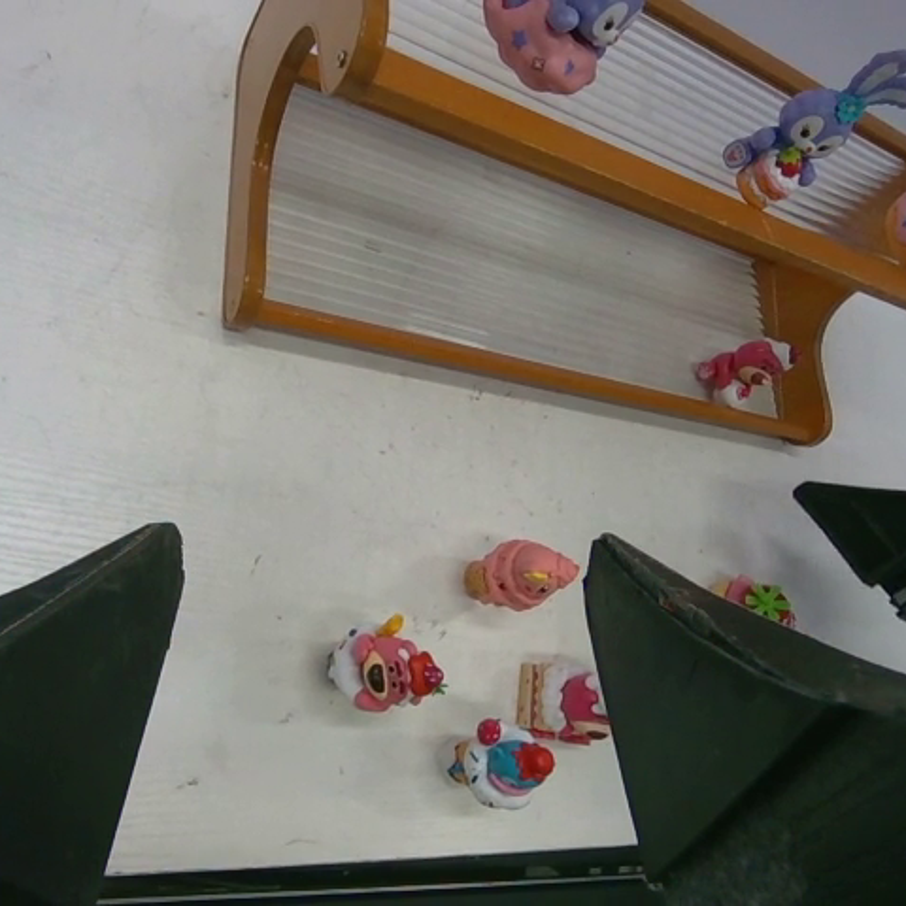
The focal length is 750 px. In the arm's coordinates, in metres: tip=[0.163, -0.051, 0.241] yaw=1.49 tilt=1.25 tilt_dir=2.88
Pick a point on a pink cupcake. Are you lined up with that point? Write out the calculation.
Pink cupcake: pixel (523, 572)
Going straight down, the gripper lands at: (152, 632)
Gap right in the picture ≈ 0.167 m
Gap up in the picture ≈ 0.036 m
Picture right, in the arm's axes = (cos(yaw), sin(yaw)) = (cos(1.49), sin(1.49)) = (0.081, 0.997)
Picture up, in the arm's axes = (-sin(yaw), cos(yaw)) = (-0.997, 0.081)
Move = gap right * picture right + gap up * picture up = 0.167 * (0.081, 0.997) + 0.036 * (-0.997, 0.081) = (-0.022, 0.169) m
New position = tip + move = (0.163, -0.051) + (-0.022, 0.169) = (0.141, 0.118) m
Distance to move = sqrt((-0.022)^2 + 0.169^2) = 0.170 m
Lined up (within 0.02 m)? 0.170 >= 0.02, so no
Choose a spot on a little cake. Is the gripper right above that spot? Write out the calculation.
Little cake: pixel (567, 699)
Going straight down, the gripper lands at: (152, 632)
Gap right in the picture ≈ 0.217 m
Gap up in the picture ≈ -0.026 m
Picture right, in the arm's axes = (cos(yaw), sin(yaw)) = (cos(1.49), sin(1.49)) = (0.081, 0.997)
Picture up, in the arm's axes = (-sin(yaw), cos(yaw)) = (-0.997, 0.081)
Move = gap right * picture right + gap up * picture up = 0.217 * (0.081, 0.997) + (-0.026) * (-0.997, 0.081) = (0.043, 0.214) m
New position = tip + move = (0.163, -0.051) + (0.043, 0.214) = (0.206, 0.163) m
Distance to move = sqrt(0.043^2 + 0.214^2) = 0.218 m
Lined up (within 0.02 m)? 0.218 >= 0.02, so no
